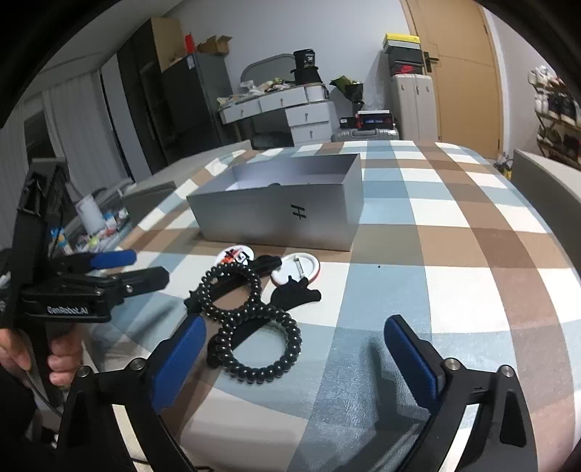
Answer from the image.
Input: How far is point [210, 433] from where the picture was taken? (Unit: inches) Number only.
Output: 3.6
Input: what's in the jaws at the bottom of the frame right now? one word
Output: Nothing
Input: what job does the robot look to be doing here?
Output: picking up small items from a table
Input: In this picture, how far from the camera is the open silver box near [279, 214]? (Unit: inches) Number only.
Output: 7.8
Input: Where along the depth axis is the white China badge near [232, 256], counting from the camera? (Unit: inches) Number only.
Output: 8.6
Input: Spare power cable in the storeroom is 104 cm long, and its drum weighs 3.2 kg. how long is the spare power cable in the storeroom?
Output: The spare power cable is 104 cm long.
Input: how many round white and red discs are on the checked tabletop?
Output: There are two round white and red discs on the tabletop.
